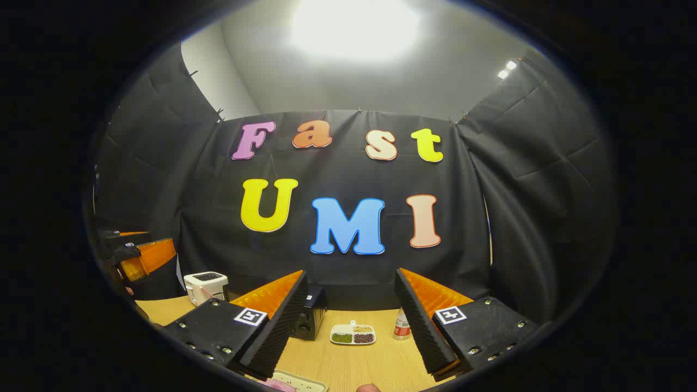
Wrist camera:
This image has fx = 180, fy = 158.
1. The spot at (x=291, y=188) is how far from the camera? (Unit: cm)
Approximately 78.0 centimetres.
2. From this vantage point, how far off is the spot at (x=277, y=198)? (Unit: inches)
The spot at (x=277, y=198) sits about 29.9 inches away.
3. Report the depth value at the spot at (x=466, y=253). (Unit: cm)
I'd estimate 70.4 centimetres.
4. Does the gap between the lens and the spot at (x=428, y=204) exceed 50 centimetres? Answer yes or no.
yes
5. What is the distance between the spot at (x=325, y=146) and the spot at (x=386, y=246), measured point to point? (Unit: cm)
It's about 63.7 centimetres.
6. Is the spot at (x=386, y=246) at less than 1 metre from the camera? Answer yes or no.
yes
